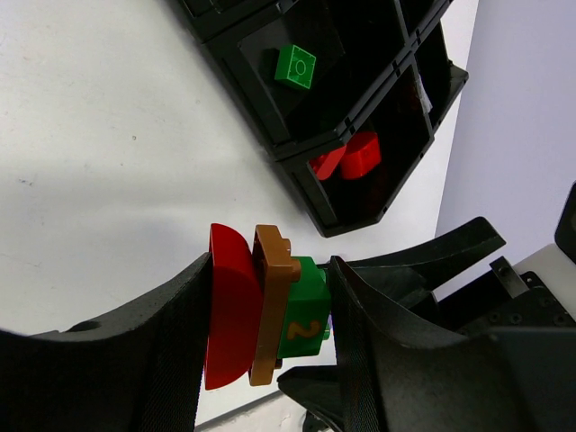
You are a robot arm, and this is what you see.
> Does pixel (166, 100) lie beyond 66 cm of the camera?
No
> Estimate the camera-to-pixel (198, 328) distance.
Around 11.2 cm.
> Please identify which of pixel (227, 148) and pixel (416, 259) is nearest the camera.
Pixel (416, 259), it seems.
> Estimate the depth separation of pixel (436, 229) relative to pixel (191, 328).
Estimated 62.4 cm.
